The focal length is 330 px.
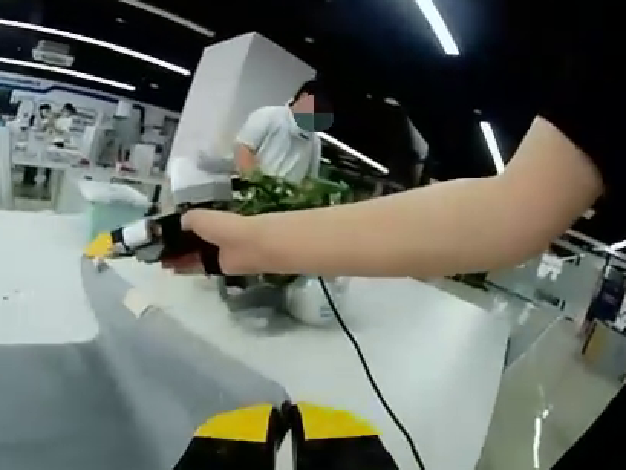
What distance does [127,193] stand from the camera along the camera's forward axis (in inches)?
30.12

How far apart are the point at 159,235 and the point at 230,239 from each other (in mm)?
81

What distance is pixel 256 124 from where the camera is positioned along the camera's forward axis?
1.357 metres

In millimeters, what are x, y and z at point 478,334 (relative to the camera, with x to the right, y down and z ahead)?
(552, 319, 940)

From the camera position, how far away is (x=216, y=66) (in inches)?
133.50

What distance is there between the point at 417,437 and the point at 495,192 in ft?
1.080

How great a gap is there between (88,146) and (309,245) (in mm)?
3620

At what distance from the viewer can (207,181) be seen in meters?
0.327

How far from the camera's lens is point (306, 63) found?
12.202 feet

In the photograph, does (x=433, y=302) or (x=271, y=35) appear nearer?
(x=433, y=302)

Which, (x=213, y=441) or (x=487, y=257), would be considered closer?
(x=213, y=441)

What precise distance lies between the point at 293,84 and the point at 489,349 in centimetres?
358.0

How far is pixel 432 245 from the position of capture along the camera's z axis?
10.31 inches

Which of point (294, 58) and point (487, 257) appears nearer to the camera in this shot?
point (487, 257)

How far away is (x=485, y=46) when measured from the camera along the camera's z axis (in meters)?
2.314

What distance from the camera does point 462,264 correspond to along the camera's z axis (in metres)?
0.264

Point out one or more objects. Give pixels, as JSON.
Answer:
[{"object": "grey towel", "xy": [3, 418]}]

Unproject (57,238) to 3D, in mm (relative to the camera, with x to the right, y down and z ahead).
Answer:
(-636, -4, 627)
